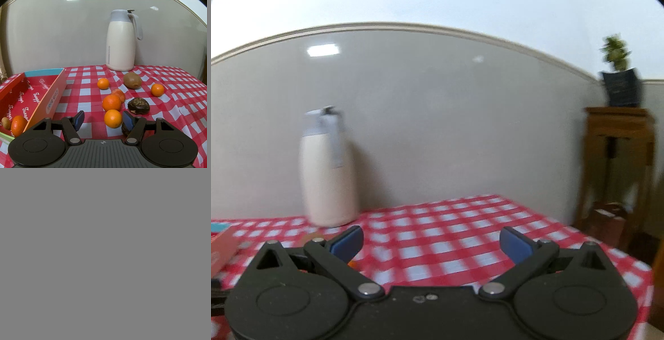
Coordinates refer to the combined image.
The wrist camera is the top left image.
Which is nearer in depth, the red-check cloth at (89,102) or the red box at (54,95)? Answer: the red box
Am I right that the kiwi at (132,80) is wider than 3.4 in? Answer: no
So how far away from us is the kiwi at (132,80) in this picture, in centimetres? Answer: approximately 25 cm
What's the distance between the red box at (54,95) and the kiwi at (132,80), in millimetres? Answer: approximately 198 mm
